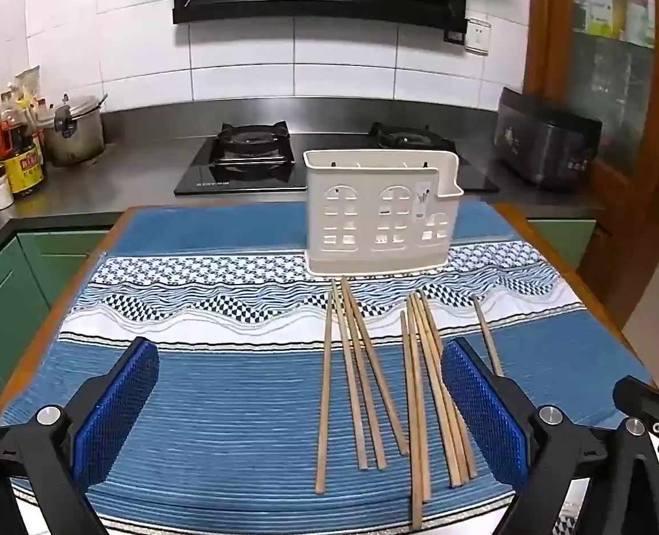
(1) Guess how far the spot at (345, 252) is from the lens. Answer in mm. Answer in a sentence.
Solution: The z-distance from the camera to the spot at (345, 252) is 421 millimeters.
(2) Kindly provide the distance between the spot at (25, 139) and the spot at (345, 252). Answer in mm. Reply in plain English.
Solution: Straight-line distance, the spot at (25, 139) to the spot at (345, 252): 890 millimeters.
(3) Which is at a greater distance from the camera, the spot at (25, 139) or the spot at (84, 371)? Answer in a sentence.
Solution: Of the spot at (25, 139) and the spot at (84, 371), the more remote from the camera is the spot at (25, 139).
